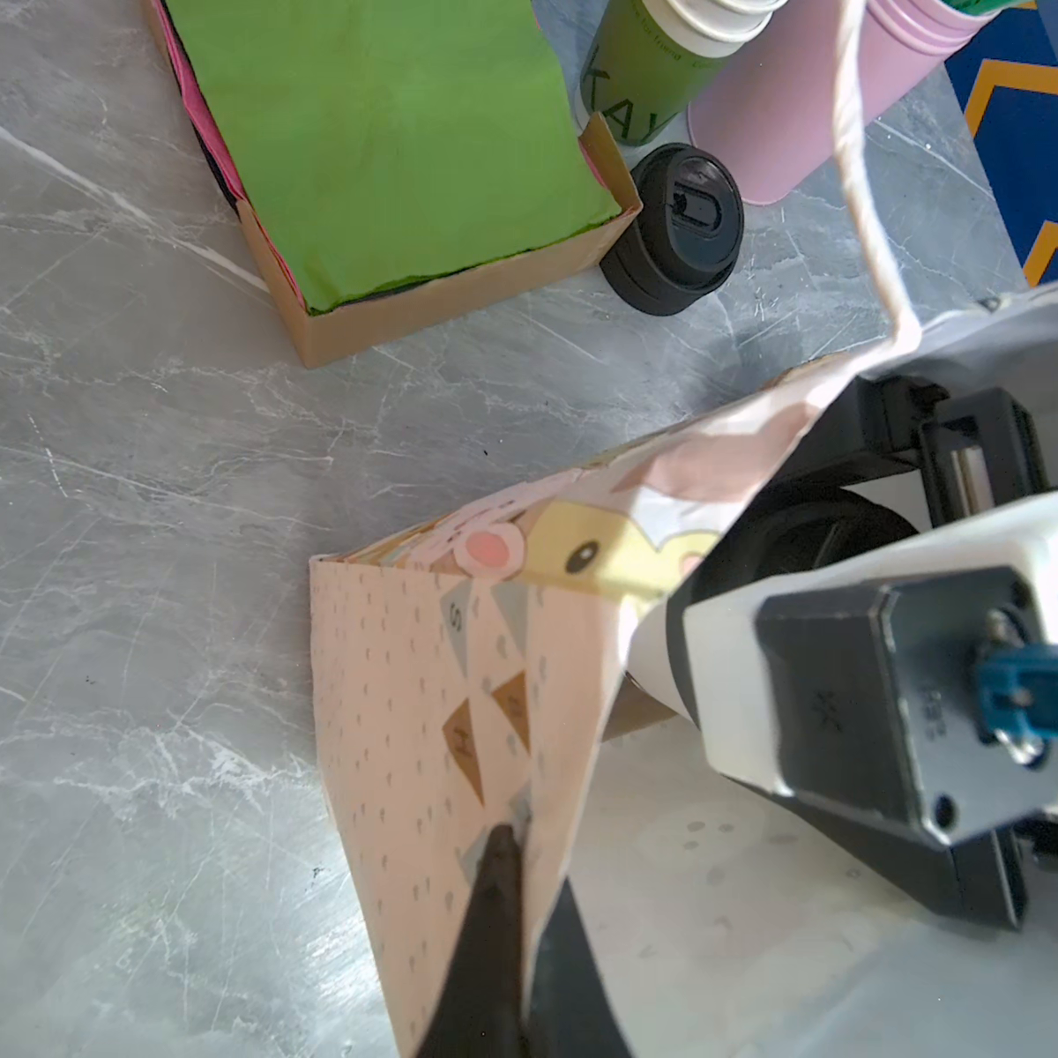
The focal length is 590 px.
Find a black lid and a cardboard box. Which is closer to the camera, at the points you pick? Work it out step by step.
Black lid: at (669, 262), depth ~ 37.0 cm
Cardboard box: at (328, 336), depth ~ 29.9 cm
Comparison: 29.9 < 37.0
Answer: cardboard box
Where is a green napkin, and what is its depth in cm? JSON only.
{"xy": [393, 119], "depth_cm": 31.3}
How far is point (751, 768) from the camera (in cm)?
10.6
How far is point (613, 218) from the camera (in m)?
0.356
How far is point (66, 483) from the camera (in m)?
0.280
